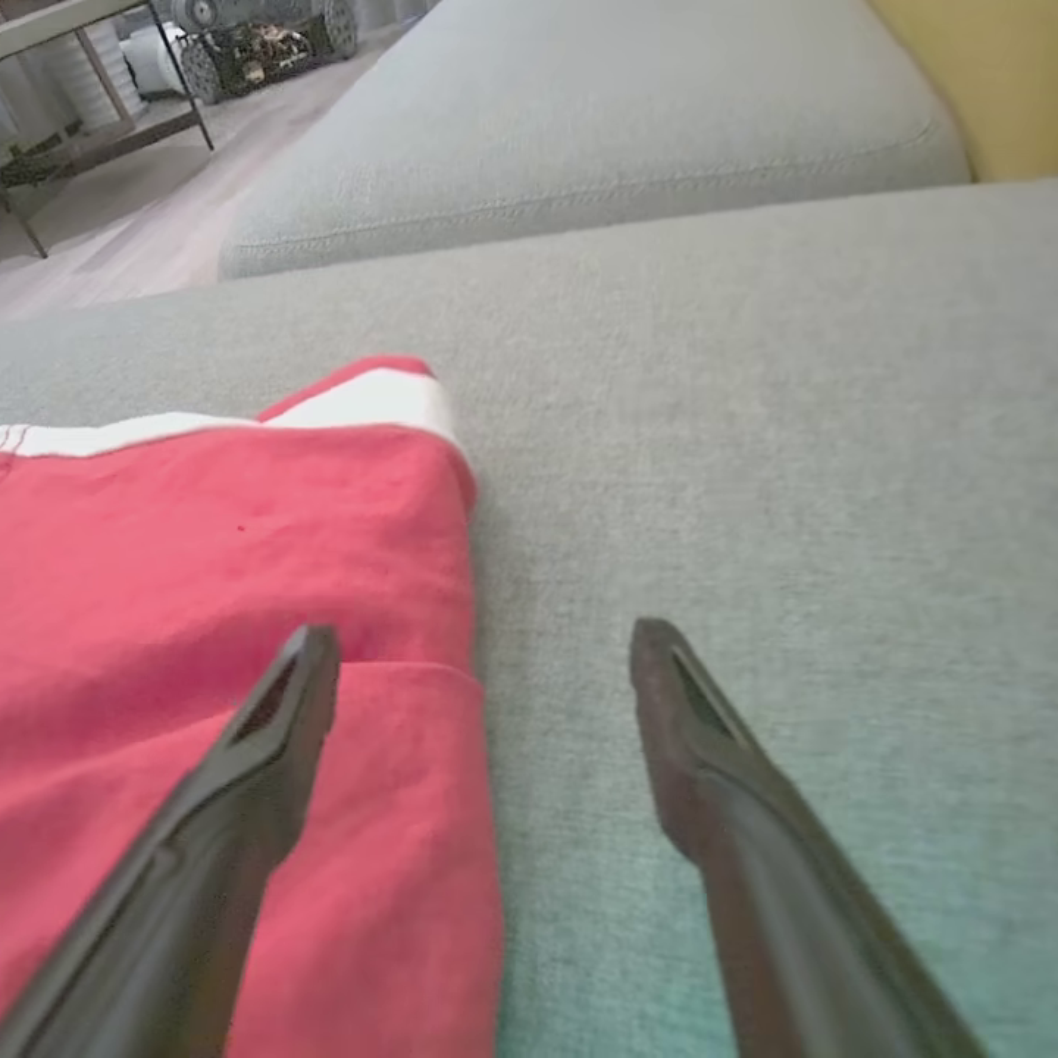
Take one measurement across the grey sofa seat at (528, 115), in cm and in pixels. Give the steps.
Real size ≈ 49.1 cm
Opposite edges: (298, 145), (912, 65)
Size in pixels = √((912 − 298)² + (145 − 65)²) = 619 px
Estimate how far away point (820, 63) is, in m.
0.507
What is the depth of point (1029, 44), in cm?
40.1
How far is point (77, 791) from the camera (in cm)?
12.4
